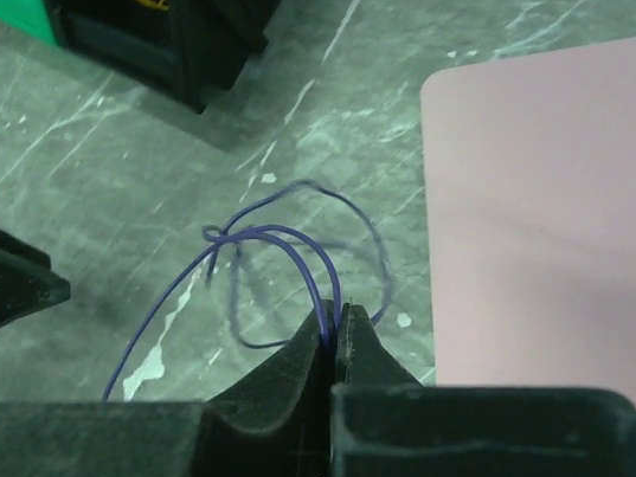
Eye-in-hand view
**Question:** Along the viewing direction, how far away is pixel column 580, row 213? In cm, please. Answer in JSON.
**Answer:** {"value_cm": 23.1}

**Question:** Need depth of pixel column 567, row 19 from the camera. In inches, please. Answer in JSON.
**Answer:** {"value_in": 10.1}

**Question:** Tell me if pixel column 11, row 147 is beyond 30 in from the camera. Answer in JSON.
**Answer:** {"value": false}

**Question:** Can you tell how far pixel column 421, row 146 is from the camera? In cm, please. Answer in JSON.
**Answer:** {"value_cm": 26.9}

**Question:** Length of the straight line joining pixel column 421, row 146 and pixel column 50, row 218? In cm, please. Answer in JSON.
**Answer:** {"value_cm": 24.5}

